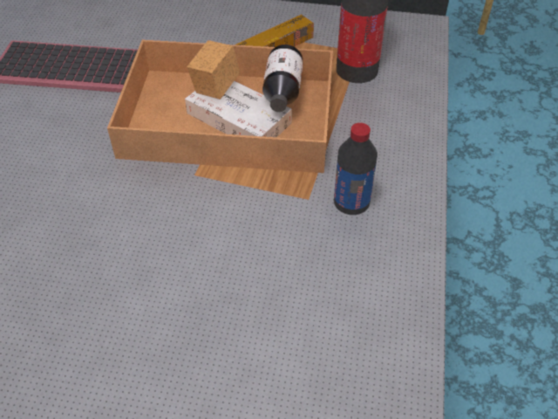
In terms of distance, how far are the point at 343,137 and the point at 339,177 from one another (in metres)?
0.192

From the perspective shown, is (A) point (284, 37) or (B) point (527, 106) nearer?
(A) point (284, 37)

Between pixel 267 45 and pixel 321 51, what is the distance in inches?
5.33

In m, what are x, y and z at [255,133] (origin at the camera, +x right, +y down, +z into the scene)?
(-0.041, -0.137, 1.181)

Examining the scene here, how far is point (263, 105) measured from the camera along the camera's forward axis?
1231 mm

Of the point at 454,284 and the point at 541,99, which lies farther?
the point at 541,99

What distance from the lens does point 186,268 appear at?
1.039m

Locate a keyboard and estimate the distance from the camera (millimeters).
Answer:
(65,65), 1349 millimeters

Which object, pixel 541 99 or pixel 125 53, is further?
pixel 541 99

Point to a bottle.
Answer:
[355, 171]

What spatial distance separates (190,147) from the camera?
1157 mm

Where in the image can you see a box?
[239, 113]

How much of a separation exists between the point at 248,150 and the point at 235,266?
0.221 m

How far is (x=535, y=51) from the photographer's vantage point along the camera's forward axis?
98.79 inches

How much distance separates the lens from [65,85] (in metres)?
1.319

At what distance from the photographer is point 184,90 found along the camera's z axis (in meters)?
1.319

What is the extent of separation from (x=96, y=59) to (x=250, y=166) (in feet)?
1.450

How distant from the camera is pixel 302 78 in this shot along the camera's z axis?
1.338 meters

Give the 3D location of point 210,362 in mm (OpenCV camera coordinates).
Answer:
(-97, 217, 932)

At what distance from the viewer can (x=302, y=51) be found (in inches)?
50.66
